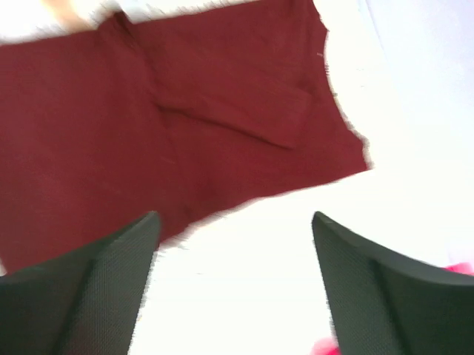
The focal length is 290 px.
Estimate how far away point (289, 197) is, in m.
0.350
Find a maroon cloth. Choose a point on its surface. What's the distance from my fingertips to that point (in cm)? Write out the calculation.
Where the fingertips would meet: pixel (234, 218), depth ≈ 14.9 cm
Maroon cloth: pixel (185, 117), depth ≈ 32.5 cm
Ahead = object depth - fingertip depth = 32.5 - 14.9 = 17.6 cm
Right of the fingertips ≈ -5.6 cm
Down from the fingertips ≈ -8.9 cm
Total distance = sqrt(ahead^2 + right^2 + down^2) = sqrt(17.6^2 + (-5.6)^2 + (-8.9)^2) = 20.5 cm
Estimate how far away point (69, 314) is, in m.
0.072
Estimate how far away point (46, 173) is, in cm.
28.9
